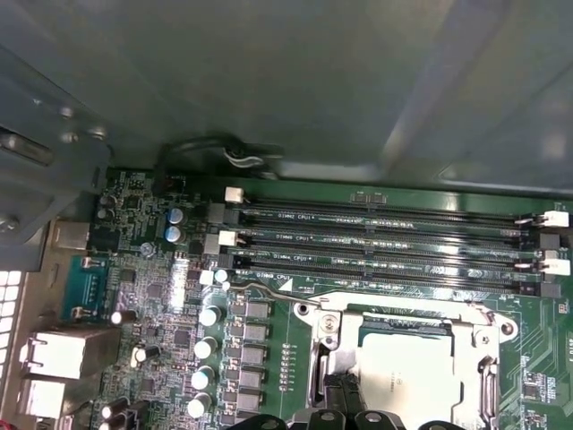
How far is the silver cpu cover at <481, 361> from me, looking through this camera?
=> 18.2 centimetres
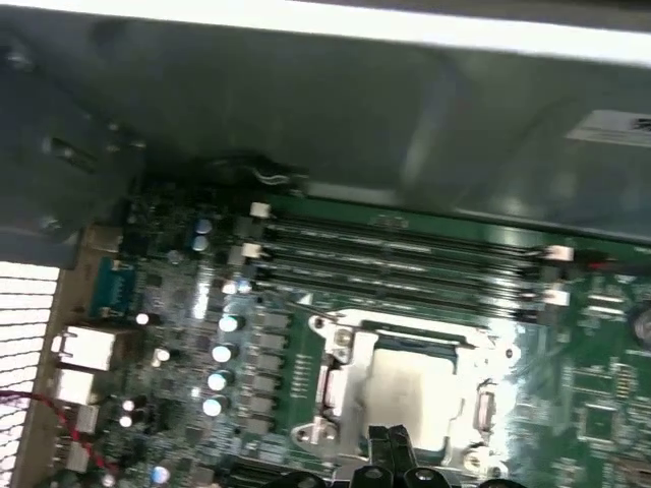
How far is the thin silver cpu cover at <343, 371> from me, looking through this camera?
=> 19.7 centimetres
